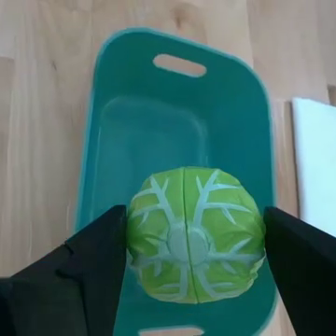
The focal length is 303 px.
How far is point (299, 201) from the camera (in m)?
0.248
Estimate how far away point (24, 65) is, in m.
0.183
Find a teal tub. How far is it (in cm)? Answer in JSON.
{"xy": [111, 122], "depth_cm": 19.5}
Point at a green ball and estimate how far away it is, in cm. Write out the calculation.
Pixel: (195, 234)
Edge pixels: (191, 167), (199, 302)
Span in pixels = sqrt((199 - 191)**2 + (302 - 167)**2) = 135 px
Real span ~ 4.1 cm
Depth = focal length * real span / span in pixels = 303 * 4.1 / 135 = 9.2 cm
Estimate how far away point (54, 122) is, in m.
0.183
